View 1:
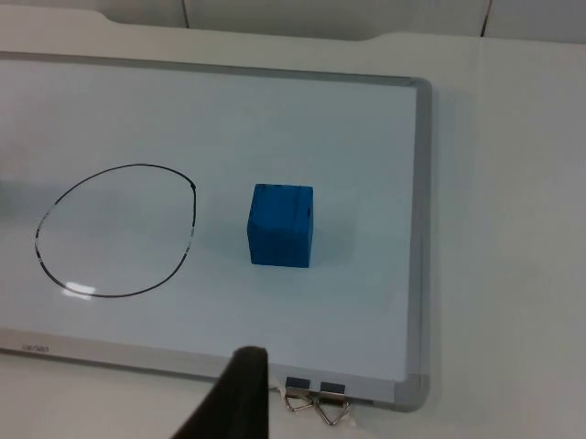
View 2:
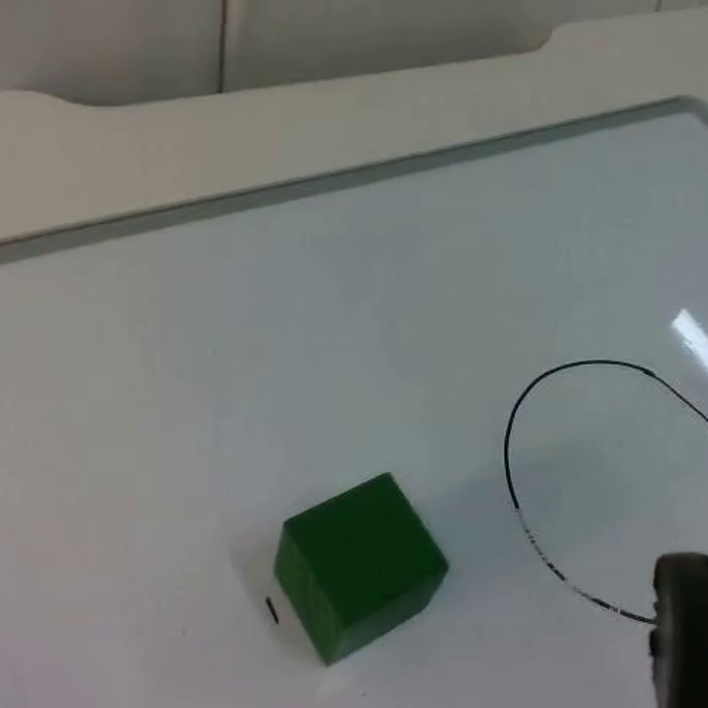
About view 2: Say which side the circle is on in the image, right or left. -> right
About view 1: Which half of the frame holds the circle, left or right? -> left
